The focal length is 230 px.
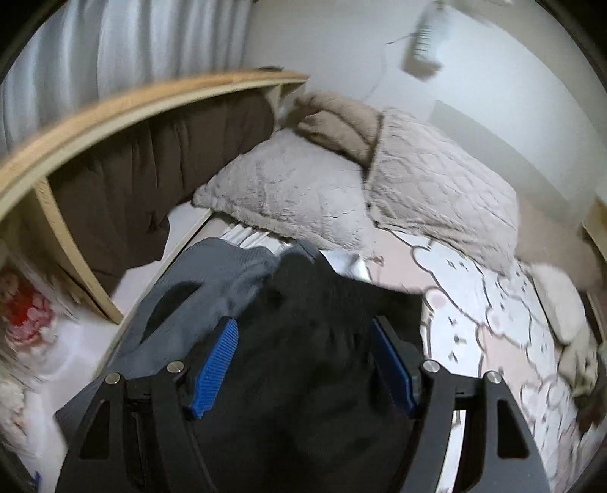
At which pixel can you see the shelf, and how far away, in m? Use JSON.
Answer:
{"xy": [133, 102], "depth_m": 0.168}

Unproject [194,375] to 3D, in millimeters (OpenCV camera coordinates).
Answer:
(-37, 40, 67)

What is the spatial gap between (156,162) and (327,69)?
0.868 meters

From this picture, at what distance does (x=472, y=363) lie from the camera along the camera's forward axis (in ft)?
1.259

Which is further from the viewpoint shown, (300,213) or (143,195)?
(300,213)

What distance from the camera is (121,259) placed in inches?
10.81

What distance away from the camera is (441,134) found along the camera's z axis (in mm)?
622

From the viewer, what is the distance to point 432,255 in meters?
0.606

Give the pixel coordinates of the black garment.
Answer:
(304,303)

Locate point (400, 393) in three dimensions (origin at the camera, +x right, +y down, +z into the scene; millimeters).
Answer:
(35, 47, 66)

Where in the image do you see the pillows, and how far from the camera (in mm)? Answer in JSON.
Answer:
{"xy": [436, 197], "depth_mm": 611}

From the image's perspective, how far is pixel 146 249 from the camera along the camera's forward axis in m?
0.337

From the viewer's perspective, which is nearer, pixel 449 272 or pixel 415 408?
pixel 415 408

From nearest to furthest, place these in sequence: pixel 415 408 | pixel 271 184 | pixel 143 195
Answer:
1. pixel 415 408
2. pixel 143 195
3. pixel 271 184

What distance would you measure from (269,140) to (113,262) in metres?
0.562

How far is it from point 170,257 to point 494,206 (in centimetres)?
97.1

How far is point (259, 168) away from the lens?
0.500 meters

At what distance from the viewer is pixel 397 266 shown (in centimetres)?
54.7

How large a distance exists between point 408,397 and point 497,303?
0.739 metres

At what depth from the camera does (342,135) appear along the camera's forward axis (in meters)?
0.650
